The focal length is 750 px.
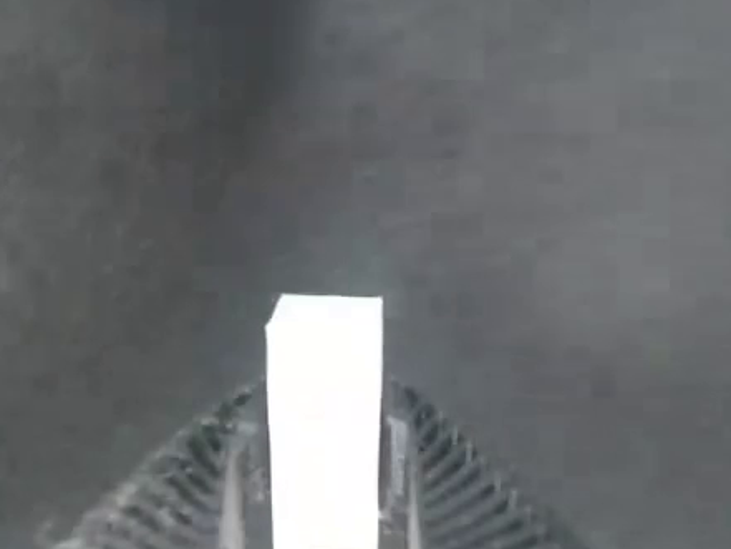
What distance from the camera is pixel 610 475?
17.5 centimetres

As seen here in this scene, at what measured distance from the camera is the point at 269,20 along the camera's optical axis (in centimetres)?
16.4

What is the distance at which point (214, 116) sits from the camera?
16.6 cm

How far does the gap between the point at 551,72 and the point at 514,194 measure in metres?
0.03

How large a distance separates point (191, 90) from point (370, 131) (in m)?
0.04

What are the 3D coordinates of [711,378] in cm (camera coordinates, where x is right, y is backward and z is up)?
(8.0, -17.4, -2.4)

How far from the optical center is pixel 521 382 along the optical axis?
0.17 metres

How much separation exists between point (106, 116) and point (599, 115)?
106 millimetres

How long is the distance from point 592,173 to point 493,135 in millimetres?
24

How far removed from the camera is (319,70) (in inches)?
6.51

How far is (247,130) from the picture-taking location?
16.6 cm

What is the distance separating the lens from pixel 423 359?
170mm

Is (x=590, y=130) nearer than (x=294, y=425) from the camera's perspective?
No

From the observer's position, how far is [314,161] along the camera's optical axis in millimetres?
167

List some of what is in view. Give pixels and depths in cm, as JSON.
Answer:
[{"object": "white rectangular eraser", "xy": [324, 468], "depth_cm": 12.1}]

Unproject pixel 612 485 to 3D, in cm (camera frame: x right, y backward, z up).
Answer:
(5.8, -17.6, -5.0)
